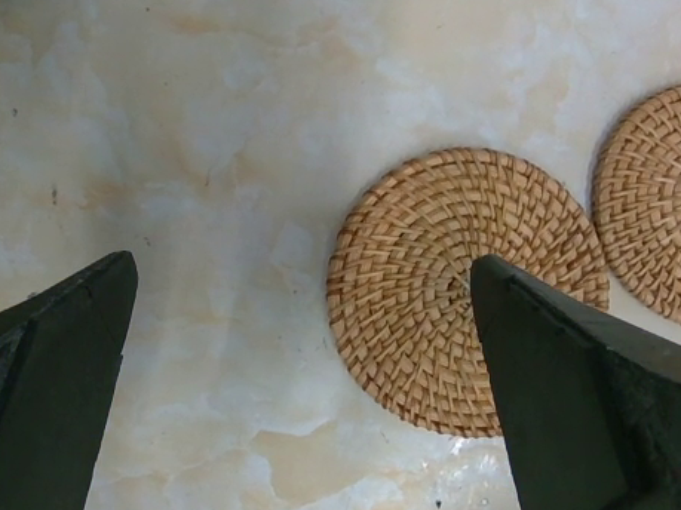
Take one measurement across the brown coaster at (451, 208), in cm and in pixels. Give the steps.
True span ≈ 10.5 cm
Edges: (367, 390), (548, 176)
Apparent span = √((548 - 367)² + (390 - 176)²) = 280 px
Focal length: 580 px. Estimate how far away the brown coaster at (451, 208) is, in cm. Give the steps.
Depth = focal length × true span / apparent span = 580 × 10.5 / 280 = 21.8 cm
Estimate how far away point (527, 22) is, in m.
0.23
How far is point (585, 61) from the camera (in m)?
0.23
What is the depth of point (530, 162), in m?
0.22
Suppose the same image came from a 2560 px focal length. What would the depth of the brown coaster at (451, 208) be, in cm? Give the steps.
Depth = focal length × true span / apparent span = 2560 × 10.5 / 280 = 96.0 cm
